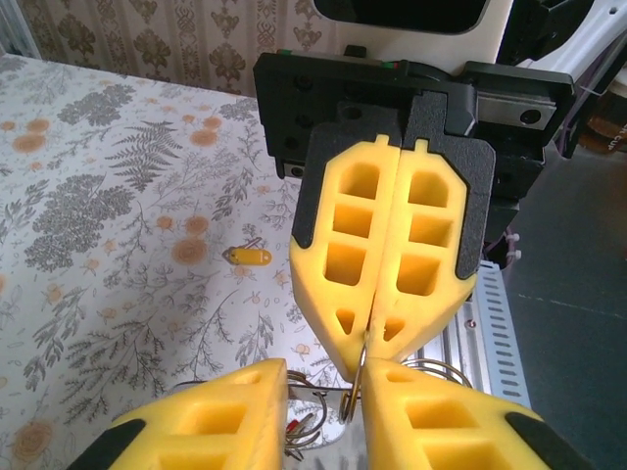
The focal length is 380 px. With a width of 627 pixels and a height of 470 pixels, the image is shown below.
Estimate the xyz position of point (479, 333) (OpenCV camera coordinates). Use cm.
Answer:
(18.4, 11.0, 42.8)

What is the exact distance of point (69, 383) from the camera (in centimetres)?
34.3

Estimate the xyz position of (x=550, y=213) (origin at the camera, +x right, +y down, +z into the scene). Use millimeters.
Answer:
(354, -33, 574)

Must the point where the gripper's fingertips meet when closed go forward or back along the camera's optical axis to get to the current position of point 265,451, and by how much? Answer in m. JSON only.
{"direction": "back", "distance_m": 0.025}

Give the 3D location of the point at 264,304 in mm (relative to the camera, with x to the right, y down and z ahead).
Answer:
(-58, 75, 420)

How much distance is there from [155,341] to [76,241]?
0.543ft

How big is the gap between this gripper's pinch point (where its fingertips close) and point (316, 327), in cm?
1.6

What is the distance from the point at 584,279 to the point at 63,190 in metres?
0.69

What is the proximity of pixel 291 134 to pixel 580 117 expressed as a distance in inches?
27.98

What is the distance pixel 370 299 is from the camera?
99mm

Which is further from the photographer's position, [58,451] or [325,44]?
[325,44]

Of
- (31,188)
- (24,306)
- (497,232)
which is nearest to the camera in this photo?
(497,232)

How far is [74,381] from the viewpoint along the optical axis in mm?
345

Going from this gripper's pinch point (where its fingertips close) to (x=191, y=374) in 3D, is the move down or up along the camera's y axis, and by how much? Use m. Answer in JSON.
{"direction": "down", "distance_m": 0.098}

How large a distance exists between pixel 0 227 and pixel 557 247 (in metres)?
0.71

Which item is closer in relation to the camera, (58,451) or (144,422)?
(144,422)

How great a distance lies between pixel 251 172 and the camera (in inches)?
21.63

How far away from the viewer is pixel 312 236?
105 millimetres

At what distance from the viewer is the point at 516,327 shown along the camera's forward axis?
439 mm

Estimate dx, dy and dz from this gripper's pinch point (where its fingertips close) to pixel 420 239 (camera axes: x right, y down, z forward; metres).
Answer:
(0.028, -0.033, 0.016)

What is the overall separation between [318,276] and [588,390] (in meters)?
0.44

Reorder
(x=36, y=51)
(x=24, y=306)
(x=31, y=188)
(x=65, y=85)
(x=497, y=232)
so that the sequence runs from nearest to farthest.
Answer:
(x=497, y=232)
(x=24, y=306)
(x=31, y=188)
(x=65, y=85)
(x=36, y=51)

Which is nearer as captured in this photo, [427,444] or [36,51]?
[427,444]

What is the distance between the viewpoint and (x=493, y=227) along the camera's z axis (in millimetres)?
154

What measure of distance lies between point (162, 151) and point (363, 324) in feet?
1.76

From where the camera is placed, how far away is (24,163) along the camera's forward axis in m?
0.51

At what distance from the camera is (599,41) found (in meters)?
0.34
